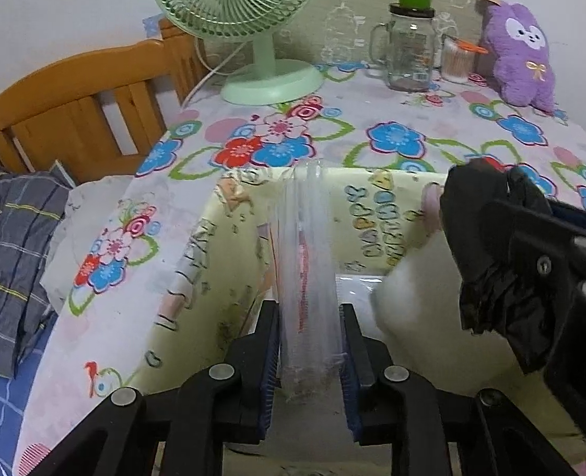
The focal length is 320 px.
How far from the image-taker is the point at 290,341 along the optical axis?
0.104 metres

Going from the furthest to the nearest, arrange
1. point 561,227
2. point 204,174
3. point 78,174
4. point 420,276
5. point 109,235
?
point 78,174
point 204,174
point 109,235
point 420,276
point 561,227

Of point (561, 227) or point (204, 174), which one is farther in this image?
point (204, 174)

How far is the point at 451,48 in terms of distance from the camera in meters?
0.442

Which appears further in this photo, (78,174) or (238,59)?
(78,174)

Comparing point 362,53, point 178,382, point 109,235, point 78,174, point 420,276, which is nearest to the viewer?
point 178,382

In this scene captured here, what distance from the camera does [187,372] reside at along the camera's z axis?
12.6cm

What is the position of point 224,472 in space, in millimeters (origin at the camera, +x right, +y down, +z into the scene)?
(-22, 75, 81)

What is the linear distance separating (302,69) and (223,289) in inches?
18.00

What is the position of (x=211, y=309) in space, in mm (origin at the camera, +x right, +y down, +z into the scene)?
(-40, 35, 151)

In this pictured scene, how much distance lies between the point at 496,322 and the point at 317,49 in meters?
0.595

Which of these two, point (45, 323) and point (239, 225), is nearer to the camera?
point (239, 225)

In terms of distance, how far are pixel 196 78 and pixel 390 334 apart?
594 mm

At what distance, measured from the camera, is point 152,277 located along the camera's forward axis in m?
0.260

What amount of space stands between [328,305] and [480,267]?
0.196 ft

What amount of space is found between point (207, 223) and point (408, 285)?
4.58 inches

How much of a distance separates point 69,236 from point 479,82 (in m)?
0.777

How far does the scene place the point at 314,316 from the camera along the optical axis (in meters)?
0.108

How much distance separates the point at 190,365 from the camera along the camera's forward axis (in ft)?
0.423

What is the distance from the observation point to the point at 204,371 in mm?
79

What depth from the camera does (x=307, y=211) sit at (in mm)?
137

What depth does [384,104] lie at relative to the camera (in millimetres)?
427

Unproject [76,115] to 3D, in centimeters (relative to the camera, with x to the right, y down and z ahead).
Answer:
(-54.7, -30.2, 63.1)
